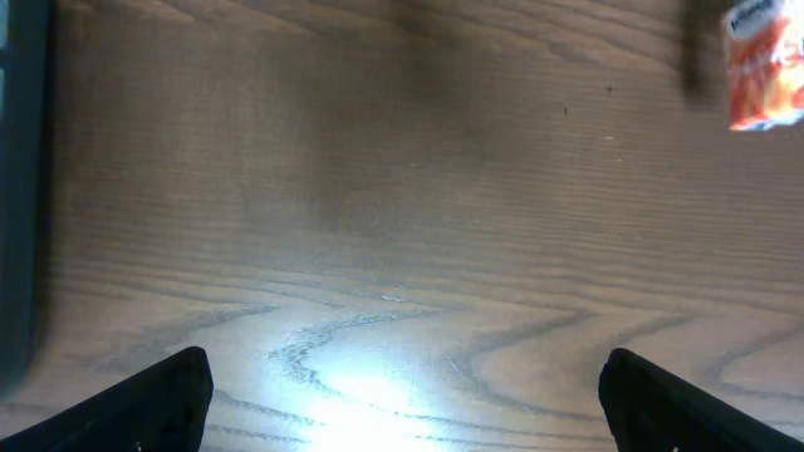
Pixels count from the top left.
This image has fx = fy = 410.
move to the red snack packet in tool frame (centimeters; positive means right and down and forward):
21, -8, 19
